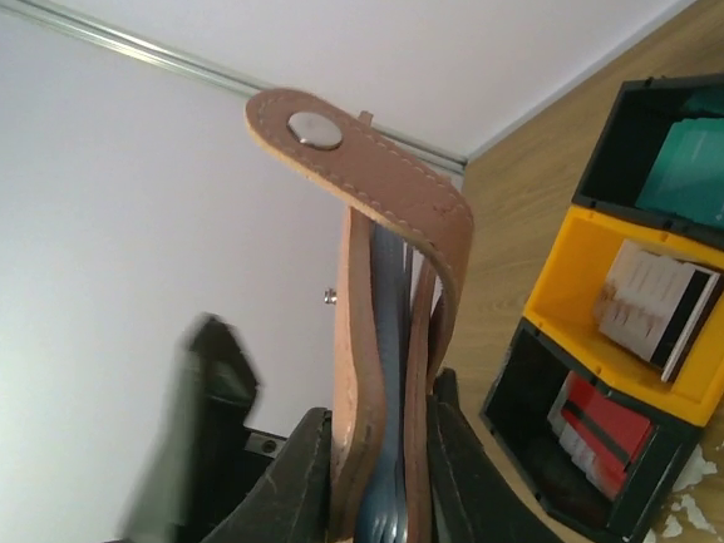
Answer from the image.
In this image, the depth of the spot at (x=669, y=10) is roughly 0.515 metres.
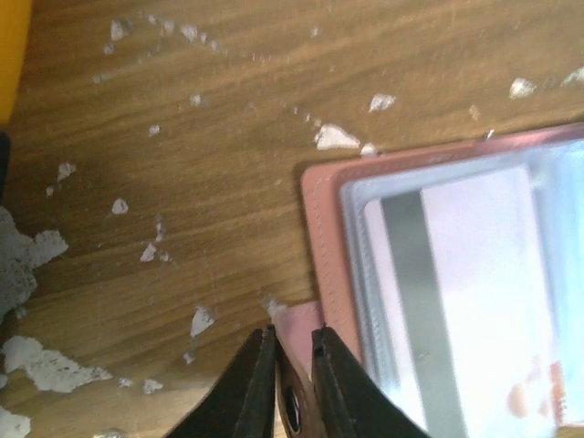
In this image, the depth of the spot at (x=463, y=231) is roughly 0.120 metres.
